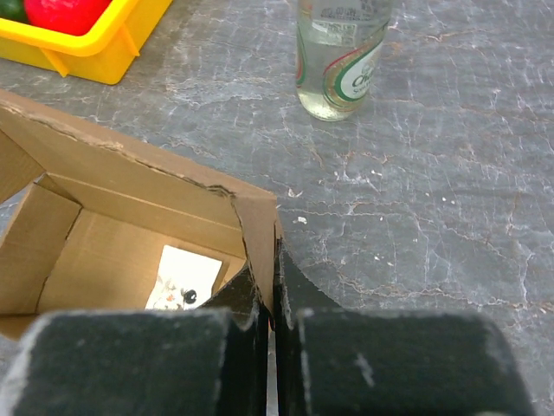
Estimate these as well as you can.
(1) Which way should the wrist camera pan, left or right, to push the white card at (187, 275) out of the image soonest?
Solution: right
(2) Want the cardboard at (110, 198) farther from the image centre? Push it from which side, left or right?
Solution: right
